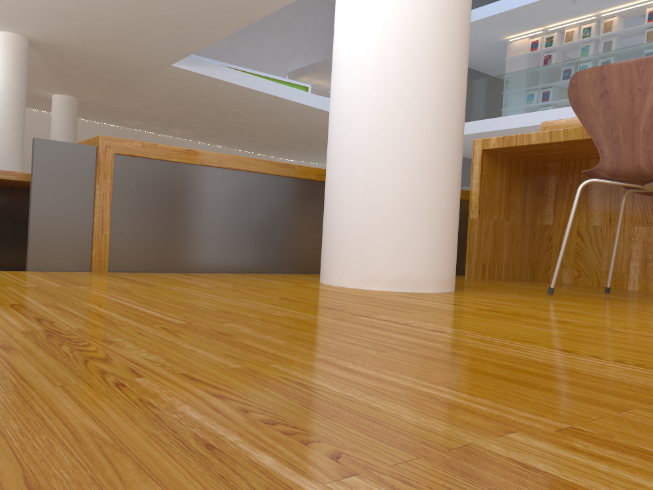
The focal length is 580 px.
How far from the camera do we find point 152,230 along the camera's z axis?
1.87m

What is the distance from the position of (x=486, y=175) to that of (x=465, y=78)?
0.81m

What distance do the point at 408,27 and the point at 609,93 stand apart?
2.04ft

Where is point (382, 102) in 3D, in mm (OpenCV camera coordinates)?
(160, -405, 1661)

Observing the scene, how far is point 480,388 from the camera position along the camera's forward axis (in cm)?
58

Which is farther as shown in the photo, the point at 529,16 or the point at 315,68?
the point at 315,68

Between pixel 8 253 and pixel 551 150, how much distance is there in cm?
338

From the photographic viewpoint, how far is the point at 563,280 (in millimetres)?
2637

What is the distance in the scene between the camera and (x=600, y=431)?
46 cm

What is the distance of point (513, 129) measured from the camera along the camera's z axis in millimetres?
9759

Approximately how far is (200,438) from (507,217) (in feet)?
7.88

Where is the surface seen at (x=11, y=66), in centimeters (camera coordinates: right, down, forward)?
(-394, -223, 732)

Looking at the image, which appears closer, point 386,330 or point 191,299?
point 386,330

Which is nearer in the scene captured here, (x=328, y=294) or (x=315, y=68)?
(x=328, y=294)

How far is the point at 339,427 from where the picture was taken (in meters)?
0.43

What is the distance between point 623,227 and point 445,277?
115 cm

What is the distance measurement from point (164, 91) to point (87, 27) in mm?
2667

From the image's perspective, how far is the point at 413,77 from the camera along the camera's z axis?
5.42 ft

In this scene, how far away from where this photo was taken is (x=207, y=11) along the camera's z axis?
6680 mm

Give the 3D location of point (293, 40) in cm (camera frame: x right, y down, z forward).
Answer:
(-85, -531, 1517)

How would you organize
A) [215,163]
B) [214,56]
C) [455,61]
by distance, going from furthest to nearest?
[214,56]
[215,163]
[455,61]

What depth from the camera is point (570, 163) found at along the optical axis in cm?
263

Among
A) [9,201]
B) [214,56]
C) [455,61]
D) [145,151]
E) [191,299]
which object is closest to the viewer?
[191,299]
